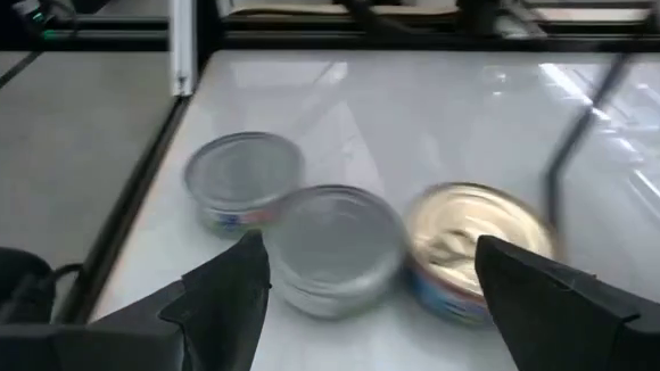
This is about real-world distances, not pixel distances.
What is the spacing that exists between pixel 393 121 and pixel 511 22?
0.278 m

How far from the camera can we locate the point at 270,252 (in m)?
0.228

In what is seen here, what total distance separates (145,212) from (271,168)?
0.344ft

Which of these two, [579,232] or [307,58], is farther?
[307,58]

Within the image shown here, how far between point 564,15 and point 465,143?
0.347m

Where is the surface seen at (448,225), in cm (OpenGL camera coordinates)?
(7.0, -2.4, -21.3)

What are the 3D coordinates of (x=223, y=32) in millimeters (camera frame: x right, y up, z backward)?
(-142, 205, -497)

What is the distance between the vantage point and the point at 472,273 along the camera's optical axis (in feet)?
0.654

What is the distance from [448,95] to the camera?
15.65 inches

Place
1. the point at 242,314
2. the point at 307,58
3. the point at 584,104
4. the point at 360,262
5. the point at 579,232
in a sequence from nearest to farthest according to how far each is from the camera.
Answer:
the point at 242,314 < the point at 360,262 < the point at 579,232 < the point at 584,104 < the point at 307,58

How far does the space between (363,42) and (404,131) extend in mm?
189

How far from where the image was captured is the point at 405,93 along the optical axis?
0.400m

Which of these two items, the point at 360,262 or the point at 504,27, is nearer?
the point at 360,262

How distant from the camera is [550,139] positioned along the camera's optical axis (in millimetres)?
341

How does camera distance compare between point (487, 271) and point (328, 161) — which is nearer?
point (487, 271)

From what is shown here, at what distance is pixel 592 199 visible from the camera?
28.6cm

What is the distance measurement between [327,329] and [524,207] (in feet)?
0.467

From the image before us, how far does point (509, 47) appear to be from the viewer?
47.5 cm

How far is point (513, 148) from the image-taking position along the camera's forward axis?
332 mm

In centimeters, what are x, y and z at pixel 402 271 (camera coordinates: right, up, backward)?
(4.8, -5.7, -24.1)

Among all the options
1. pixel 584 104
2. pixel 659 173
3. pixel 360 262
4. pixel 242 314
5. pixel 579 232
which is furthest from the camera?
pixel 584 104

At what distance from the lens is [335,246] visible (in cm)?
22.3

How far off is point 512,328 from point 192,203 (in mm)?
256
